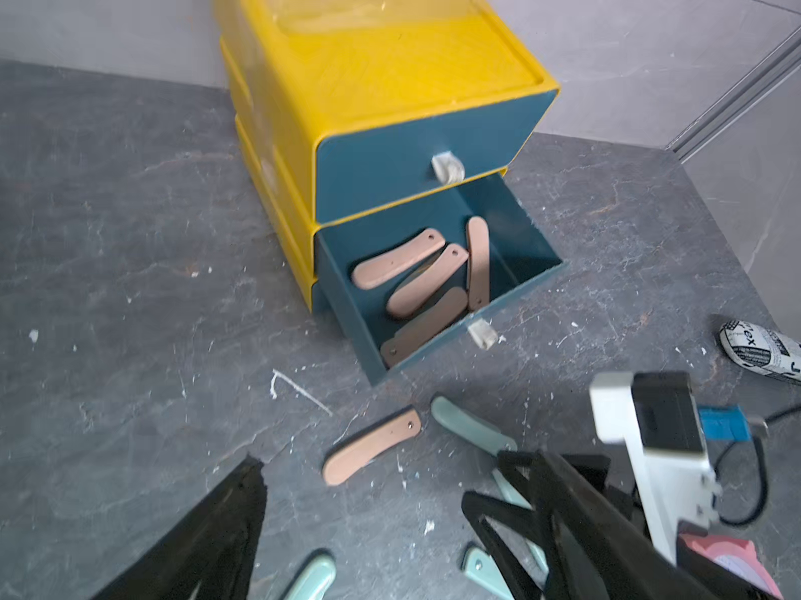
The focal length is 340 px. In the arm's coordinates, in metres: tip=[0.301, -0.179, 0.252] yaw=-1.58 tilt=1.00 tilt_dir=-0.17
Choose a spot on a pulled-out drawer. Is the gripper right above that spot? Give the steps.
Pulled-out drawer: pixel (521, 244)
Going straight down, the gripper lands at: (333, 488)
Offset right in the image: about 0.147 m
Offset up in the image: about 0.187 m
Image right, in the arm's axes = (cos(yaw), sin(yaw)) = (cos(-1.58), sin(-1.58)) = (-0.009, -1.000)
Image up, in the arm's axes = (-sin(yaw), cos(yaw)) = (1.000, -0.009)
Move = offset right * image right + offset up * image up = 0.147 * (-0.009, -1.000) + 0.187 * (1.000, -0.009) = (0.186, -0.149) m
New position = tip + move = (0.301, -0.179) + (0.186, -0.149) = (0.487, -0.328) m
Distance to move = sqrt(0.186^2 + (-0.149)^2) = 0.238 m
Lined up (within 0.02 m)? 0.238 >= 0.02, so no
